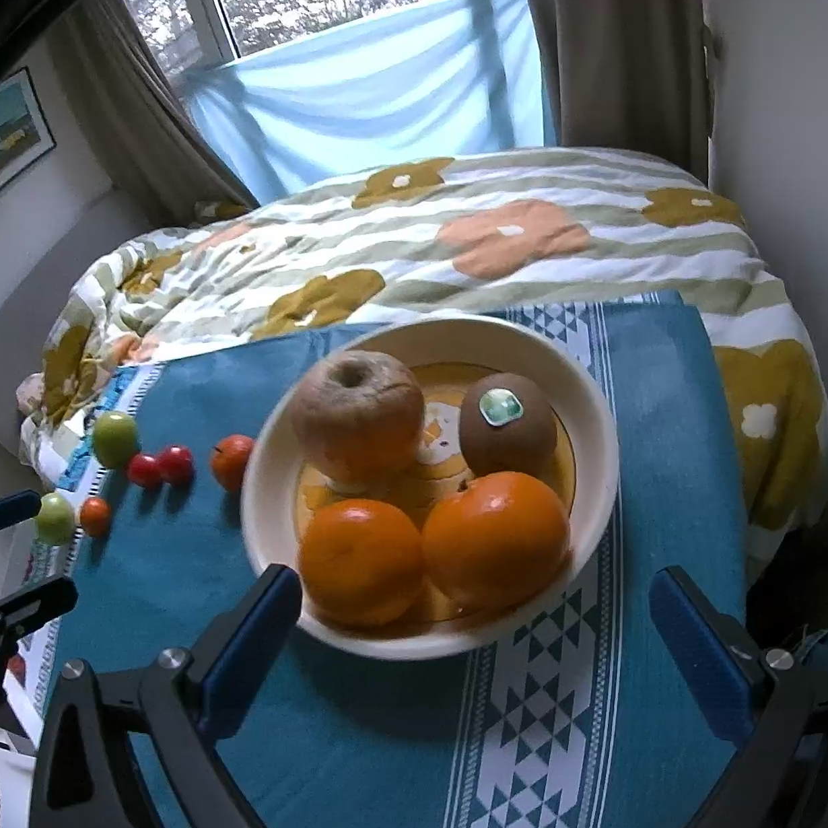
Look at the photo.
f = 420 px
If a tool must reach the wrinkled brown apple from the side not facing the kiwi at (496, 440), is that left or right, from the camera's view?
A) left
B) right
A
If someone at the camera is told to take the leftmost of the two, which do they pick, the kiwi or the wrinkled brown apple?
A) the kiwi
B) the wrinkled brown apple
B
